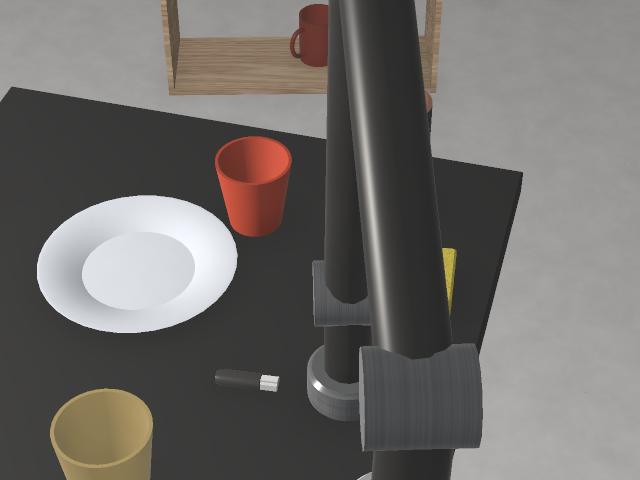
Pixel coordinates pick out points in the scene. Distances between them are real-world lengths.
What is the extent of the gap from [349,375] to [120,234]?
1.031 feet

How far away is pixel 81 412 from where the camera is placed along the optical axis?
3.525 ft

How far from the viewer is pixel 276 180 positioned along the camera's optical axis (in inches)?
51.04

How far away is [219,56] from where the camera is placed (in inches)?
117.49

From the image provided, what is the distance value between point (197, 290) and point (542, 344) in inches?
47.51

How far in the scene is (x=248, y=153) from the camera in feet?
4.429

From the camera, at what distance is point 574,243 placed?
255.9cm

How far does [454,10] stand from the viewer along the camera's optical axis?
3135 mm

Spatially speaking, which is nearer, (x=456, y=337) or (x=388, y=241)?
(x=388, y=241)

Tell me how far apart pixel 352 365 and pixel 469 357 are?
46.6 cm

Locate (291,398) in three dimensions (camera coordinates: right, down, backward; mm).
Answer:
(-25, 137, -1195)

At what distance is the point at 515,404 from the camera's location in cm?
227.2

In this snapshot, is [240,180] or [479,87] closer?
[240,180]

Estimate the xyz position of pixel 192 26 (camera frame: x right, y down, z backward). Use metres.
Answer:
(-0.286, -0.478, -3.090)

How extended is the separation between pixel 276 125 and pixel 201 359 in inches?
64.21

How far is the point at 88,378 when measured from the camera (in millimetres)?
1213

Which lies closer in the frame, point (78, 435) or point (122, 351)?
point (78, 435)
